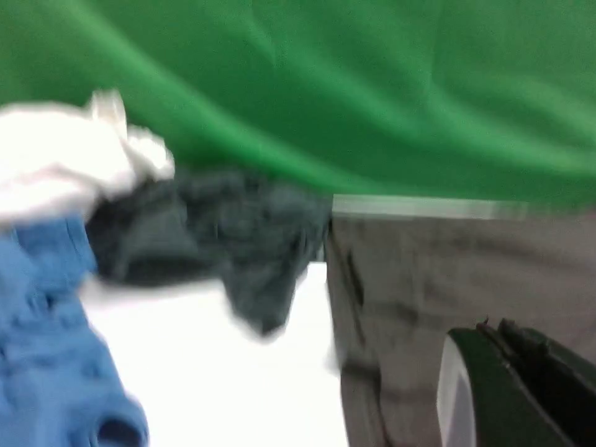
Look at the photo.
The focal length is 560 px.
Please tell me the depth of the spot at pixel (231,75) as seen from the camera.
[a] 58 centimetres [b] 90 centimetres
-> [a] 58 centimetres
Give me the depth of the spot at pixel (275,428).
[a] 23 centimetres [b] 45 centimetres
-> [b] 45 centimetres
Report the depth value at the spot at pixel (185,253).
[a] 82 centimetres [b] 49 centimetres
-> [b] 49 centimetres
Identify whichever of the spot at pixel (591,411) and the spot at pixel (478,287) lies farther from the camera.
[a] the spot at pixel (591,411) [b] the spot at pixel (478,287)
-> [b] the spot at pixel (478,287)
